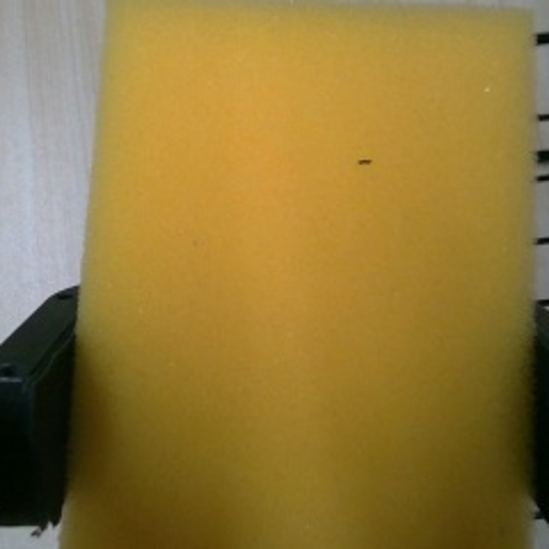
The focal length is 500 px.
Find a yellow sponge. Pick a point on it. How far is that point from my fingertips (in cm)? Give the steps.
Where the fingertips would meet: at (274, 303), depth ≈ 11.2 cm
Yellow sponge: at (305, 325), depth ≈ 7.0 cm
Forward = object depth - fingertip depth = 7.0 - 11.2 = -4.2 cm
Right of the fingertips ≈ 0.1 cm
Down from the fingertips ≈ 0.1 cm
Distance = sqrt(forward^2 + right^2 + down^2) = sqrt((-4.2)^2 + 0.1^2 + 0.1^2) = 4.2 cm
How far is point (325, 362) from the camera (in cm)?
7.0
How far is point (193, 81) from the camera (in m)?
0.072
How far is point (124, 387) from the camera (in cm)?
7.2
